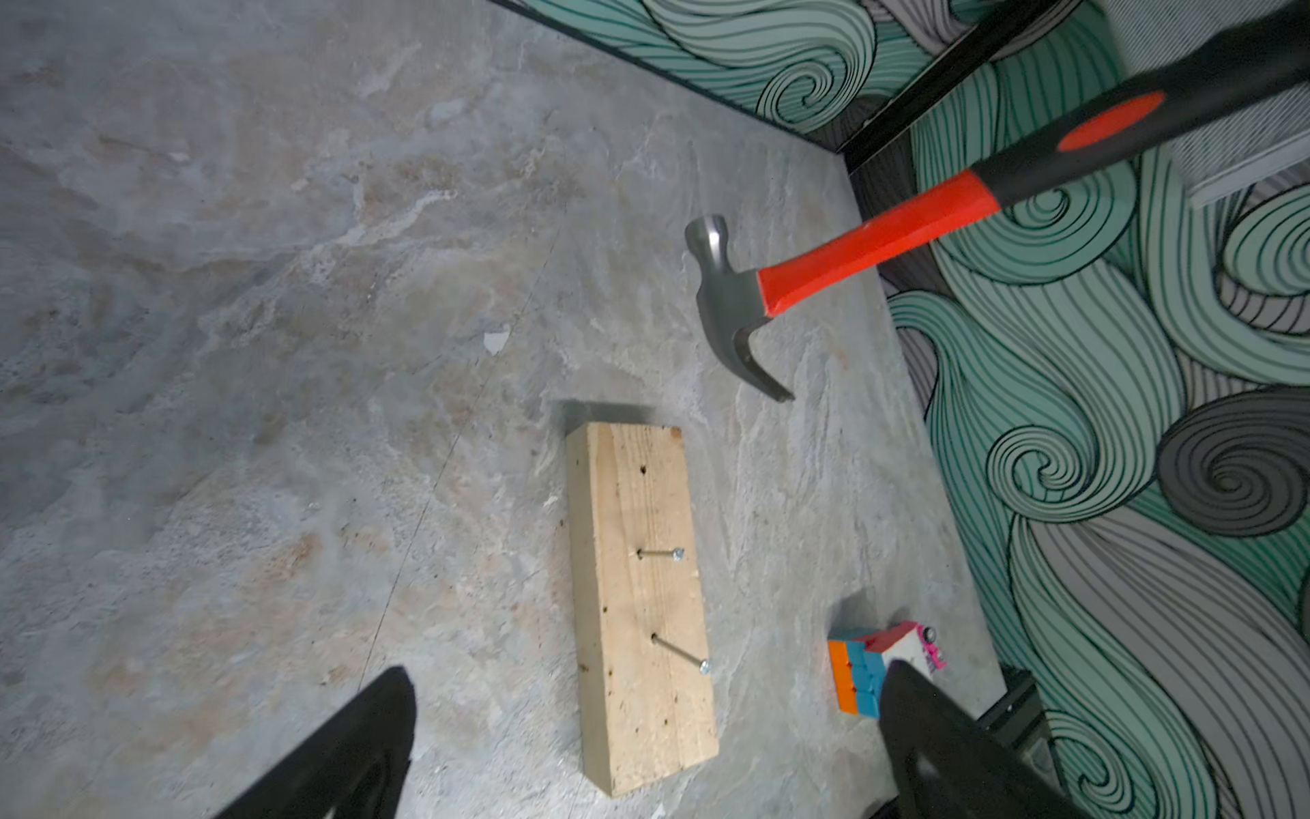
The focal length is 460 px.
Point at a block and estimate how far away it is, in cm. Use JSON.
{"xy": [643, 692], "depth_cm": 27.3}
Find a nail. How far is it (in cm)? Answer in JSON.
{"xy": [703, 663], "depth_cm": 24.3}
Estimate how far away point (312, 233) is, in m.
0.284
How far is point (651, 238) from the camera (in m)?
0.429
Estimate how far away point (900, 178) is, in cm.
68.3
